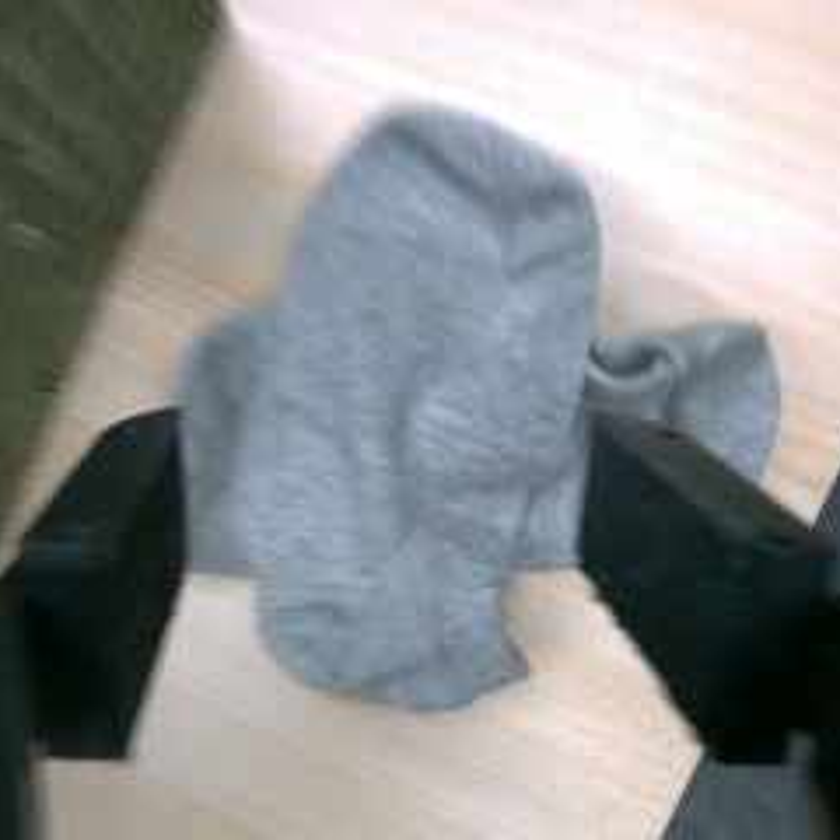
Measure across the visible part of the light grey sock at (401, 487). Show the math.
True span: about 12.6 cm
Endpoints: (266, 646), (597, 257)
Span in the image = sqrt((597 - 266)^2 + (646 - 257)^2) = 511 px
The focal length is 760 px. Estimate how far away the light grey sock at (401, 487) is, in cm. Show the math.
Depth = focal length * true span / span in the image = 760 * 12.6 / 511 = 18.7 cm
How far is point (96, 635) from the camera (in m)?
0.070
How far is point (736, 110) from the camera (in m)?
0.188
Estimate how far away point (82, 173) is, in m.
0.167
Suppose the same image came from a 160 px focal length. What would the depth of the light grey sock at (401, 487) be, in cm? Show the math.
Depth = focal length * true span / span in the image = 160 * 12.6 / 511 = 3.9 cm
